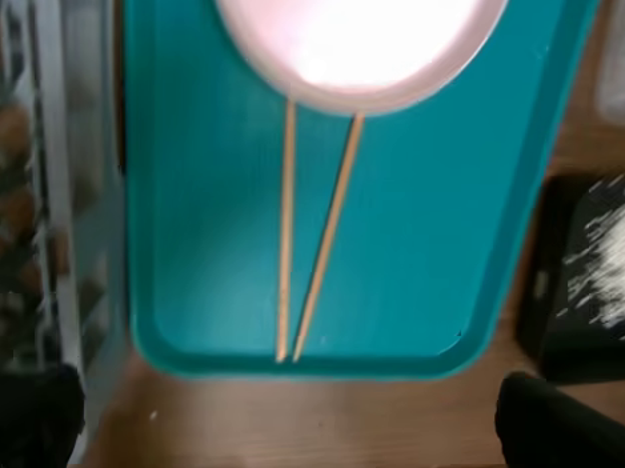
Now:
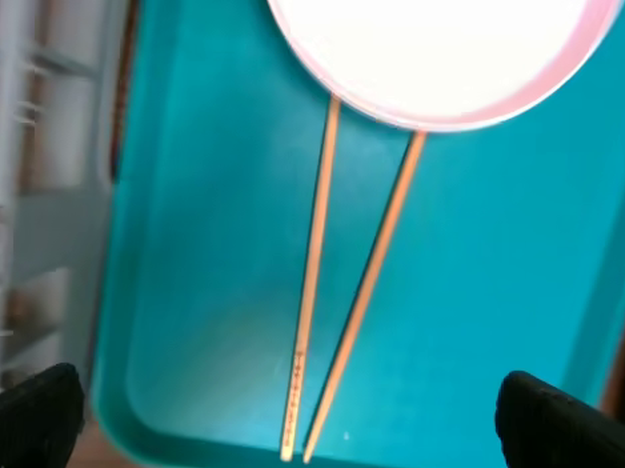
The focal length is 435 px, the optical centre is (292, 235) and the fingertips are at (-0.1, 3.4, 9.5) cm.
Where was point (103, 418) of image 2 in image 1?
[141, 345]
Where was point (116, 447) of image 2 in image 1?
[154, 364]
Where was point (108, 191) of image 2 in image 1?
[121, 184]
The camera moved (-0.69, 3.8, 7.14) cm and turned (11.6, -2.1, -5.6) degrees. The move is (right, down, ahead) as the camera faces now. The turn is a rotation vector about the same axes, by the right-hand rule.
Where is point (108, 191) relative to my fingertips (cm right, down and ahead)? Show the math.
Same point in image 1: (121, 184)
Lens distortion: small
Corrected for the turn = (121, 184) rotated by (-11.6, 2.1, 5.6) degrees = (142, 257)
Shift in y = 257 - 191 = 66 px
Pixels from centre = 257 - 235 = 22 px
Depth = (focal length * move down - pixels from centre * move ahead) / shift = (435 * 3.8 - 22 * 7.14) / 66 = (1653 - 157.08) / 66 = 1495.92 / 66 = 22.7 cm
Right of the camera = (x - centre x) * depth / focal length = (108 - 292) * 22.7 / 435 = -9.6 cm
Down from the camera = (y - centre y) * depth / focal length = (191 - 235) * 22.7 / 435 = -2.3 cm
Offset = (right, down, depth) - fingertips = (-9.6, -2.3, 22.7) - (-0.1, 3.4, 9.5) = (-9.5, -5.7, 13.2) cm
Between the fingers? no
